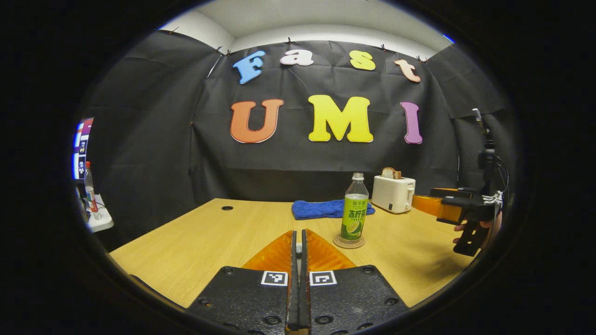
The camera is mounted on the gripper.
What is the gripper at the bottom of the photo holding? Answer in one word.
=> Nothing
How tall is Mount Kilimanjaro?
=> Mount Kilimanjaro is about 5,895 metres tall.
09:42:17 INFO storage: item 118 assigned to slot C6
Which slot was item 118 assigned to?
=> Slot C6
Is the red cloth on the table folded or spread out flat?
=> The cloth on the table is blue, not red.
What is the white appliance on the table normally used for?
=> Toasting bread
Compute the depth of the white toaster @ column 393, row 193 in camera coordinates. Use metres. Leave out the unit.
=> 0.49
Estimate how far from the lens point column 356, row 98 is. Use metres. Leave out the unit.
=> 0.67
